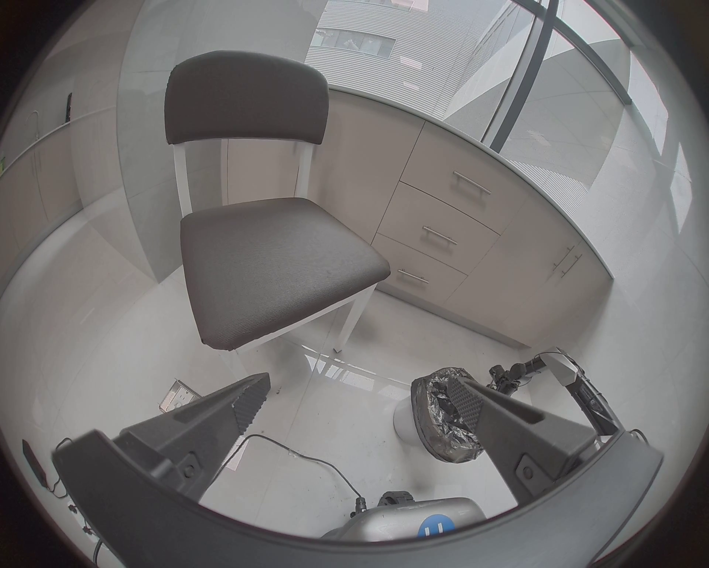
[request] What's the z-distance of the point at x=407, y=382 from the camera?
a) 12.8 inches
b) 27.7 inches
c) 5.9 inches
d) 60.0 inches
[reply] b
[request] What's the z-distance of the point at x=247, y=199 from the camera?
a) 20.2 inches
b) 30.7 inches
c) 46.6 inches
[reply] b
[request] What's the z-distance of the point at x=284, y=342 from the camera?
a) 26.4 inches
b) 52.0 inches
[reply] a
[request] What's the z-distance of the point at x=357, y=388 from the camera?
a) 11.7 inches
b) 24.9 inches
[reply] b
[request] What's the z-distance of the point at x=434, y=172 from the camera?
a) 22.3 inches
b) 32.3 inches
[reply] a
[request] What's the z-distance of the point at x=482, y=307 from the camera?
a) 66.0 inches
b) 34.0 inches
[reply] b
